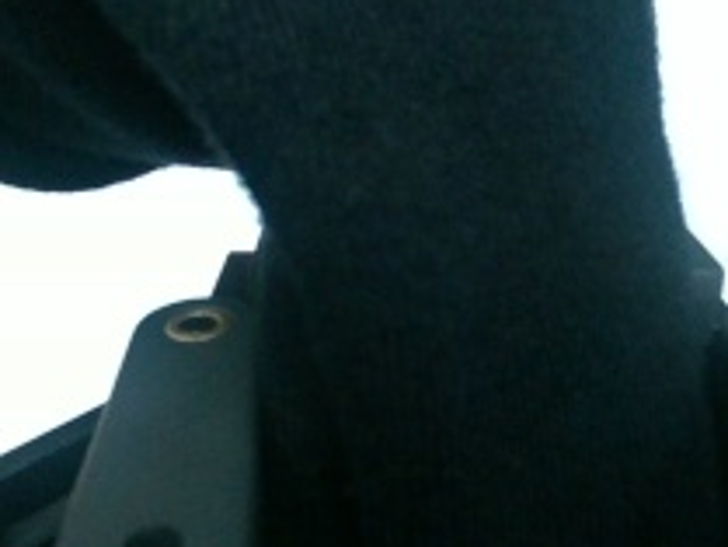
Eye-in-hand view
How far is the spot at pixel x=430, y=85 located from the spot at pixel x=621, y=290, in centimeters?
2.5 cm
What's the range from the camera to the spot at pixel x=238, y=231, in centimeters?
36.4 cm
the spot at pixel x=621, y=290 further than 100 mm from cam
No
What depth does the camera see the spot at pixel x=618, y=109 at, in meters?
0.068 m
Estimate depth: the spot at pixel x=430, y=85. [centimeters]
6.5 cm
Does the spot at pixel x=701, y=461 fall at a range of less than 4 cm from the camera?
No
